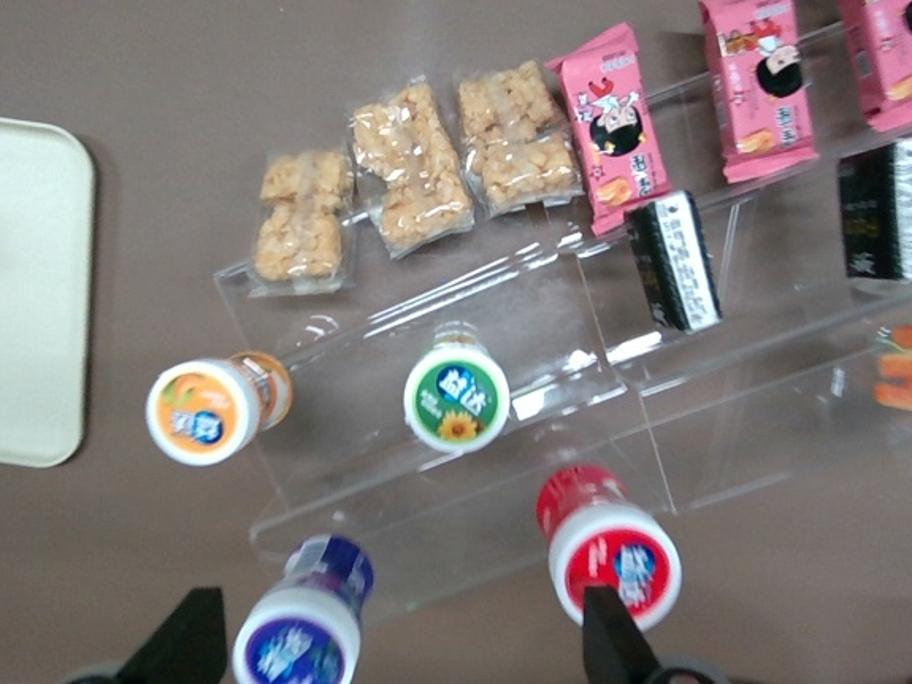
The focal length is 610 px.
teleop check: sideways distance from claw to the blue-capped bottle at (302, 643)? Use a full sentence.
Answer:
Taken left-right from the claw, the blue-capped bottle at (302, 643) is located 55 millimetres left.
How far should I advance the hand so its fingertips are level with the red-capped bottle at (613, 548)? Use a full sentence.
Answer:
For the fingertips to be even with the red-capped bottle at (613, 548), the arm must advance 103 millimetres.
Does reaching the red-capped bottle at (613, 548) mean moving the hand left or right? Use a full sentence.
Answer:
Relative to the gripper, the red-capped bottle at (613, 548) is on the right.
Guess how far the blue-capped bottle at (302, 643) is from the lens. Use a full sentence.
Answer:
The z-distance from the camera to the blue-capped bottle at (302, 643) is 267 millimetres.
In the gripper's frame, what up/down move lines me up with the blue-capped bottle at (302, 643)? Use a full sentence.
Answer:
The up/down offset of the blue-capped bottle at (302, 643) from the tool axis, in the gripper's frame, is 75 millimetres down.
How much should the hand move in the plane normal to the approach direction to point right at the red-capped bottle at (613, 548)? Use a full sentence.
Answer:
To center the red-capped bottle at (613, 548) on the tool axis, the gripper moves 80 millimetres right and 31 millimetres down.
